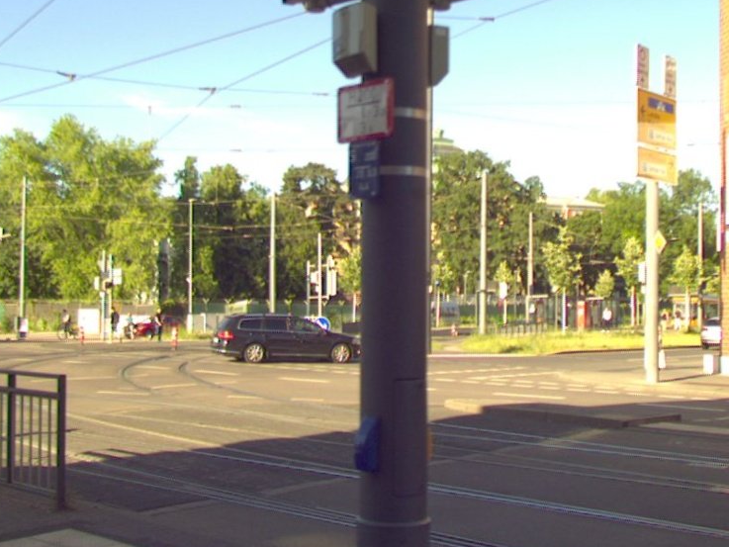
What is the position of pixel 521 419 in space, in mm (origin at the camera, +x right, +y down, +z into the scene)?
(2136, 1930, 13387)

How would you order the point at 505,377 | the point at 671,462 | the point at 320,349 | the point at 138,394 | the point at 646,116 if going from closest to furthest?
the point at 671,462, the point at 138,394, the point at 646,116, the point at 505,377, the point at 320,349

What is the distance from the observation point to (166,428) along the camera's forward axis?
12.4 meters

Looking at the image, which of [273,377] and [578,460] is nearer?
[578,460]

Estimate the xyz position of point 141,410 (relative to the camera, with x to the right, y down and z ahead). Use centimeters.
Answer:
(-334, 201, 1474)

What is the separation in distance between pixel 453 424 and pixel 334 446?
241 centimetres

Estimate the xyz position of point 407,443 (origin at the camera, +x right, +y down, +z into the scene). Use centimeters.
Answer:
(50, 192, 1145)

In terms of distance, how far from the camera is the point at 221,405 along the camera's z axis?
15652 mm

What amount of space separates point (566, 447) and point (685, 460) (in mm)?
1376

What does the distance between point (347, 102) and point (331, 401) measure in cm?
1362

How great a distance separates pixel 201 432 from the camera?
474 inches

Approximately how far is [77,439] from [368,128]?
29.8ft

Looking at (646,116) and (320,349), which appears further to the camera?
(320,349)

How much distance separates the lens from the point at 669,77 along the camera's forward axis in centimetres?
2312

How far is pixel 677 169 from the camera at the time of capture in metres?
23.1

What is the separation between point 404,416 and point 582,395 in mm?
7029

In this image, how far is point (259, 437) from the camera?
11.5 m

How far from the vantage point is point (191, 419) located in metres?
13.5

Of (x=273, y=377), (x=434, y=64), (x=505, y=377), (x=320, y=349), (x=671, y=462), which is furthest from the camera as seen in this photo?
(x=320, y=349)

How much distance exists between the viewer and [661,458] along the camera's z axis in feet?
33.8

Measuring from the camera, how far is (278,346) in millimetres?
29096

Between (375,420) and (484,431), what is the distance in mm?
1743

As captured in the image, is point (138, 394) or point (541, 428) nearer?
point (541, 428)
